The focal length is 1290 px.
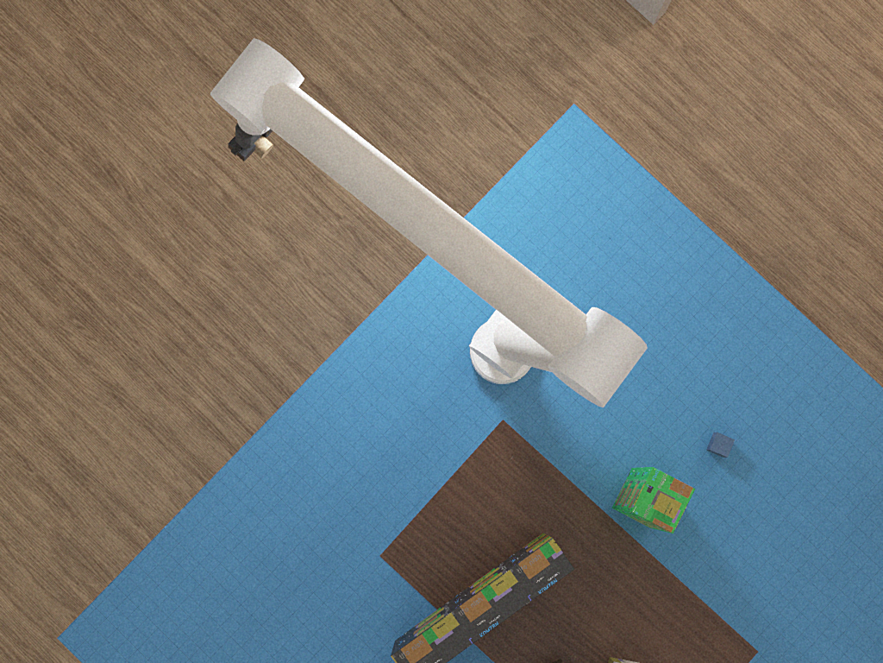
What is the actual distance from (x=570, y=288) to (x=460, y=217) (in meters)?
0.603

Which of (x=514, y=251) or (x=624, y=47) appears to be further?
(x=624, y=47)

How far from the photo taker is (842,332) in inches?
112.90

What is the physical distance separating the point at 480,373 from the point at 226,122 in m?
1.173

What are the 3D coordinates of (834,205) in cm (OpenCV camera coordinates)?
(88.4, -28.2, 290.0)

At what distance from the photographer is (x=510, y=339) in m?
1.754

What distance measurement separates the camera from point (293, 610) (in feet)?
6.655

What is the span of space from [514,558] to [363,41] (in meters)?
1.432

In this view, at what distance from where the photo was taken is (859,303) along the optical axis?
2.875m

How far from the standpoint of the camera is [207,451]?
9.315 feet

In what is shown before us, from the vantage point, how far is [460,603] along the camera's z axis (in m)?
1.885

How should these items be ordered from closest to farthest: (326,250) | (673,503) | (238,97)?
(238,97) → (673,503) → (326,250)

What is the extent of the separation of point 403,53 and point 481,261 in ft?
5.114

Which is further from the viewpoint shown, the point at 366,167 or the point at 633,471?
the point at 633,471

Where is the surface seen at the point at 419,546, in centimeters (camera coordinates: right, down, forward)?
(-3.5, 34.0, 203.9)

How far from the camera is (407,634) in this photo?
1982 mm

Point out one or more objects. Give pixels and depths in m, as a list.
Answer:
- box (654,498): 1.842 m

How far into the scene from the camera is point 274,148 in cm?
291.6
